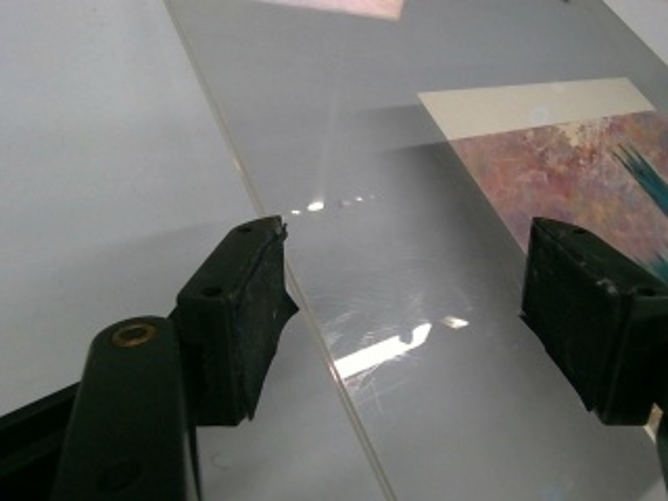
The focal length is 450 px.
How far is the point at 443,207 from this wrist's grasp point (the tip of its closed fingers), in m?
0.069

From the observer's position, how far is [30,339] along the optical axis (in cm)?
11.1

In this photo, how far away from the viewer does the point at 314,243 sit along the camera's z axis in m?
0.145

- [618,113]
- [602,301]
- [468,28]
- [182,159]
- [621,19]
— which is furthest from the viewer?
[621,19]

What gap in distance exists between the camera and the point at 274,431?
121 mm

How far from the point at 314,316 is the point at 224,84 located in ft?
0.274

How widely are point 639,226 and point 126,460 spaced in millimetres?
163

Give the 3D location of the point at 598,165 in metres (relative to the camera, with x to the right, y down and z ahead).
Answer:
(0.098, -0.031, 0.159)

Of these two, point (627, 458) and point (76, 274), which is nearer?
point (76, 274)

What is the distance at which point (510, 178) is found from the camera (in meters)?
0.141

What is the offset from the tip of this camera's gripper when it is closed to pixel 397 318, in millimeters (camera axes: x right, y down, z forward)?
(6, 26, 38)

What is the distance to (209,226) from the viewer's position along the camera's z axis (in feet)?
0.445

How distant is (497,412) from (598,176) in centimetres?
9.1

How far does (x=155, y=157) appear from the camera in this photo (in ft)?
0.452

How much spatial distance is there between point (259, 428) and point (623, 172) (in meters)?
0.155

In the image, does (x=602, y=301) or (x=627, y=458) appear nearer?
(x=602, y=301)

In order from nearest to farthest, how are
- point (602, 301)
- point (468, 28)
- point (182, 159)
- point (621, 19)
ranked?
point (602, 301), point (182, 159), point (468, 28), point (621, 19)

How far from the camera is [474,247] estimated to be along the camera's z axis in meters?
0.167

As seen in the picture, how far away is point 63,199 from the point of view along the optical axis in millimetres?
125

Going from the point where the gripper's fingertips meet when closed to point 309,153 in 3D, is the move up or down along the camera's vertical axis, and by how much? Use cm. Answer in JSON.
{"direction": "up", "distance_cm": 2.9}

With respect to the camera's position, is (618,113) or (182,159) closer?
(182,159)

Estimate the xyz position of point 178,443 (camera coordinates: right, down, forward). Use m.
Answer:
(-0.017, 0.021, 0.052)

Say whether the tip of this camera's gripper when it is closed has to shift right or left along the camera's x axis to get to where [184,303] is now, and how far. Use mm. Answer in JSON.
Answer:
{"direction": "left", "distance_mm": 37}

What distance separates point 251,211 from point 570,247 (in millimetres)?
92

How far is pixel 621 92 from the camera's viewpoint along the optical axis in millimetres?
197

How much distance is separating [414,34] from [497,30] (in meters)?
0.056

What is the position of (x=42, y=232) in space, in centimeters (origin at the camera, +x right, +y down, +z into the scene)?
(-7.2, -0.4, 12.0)
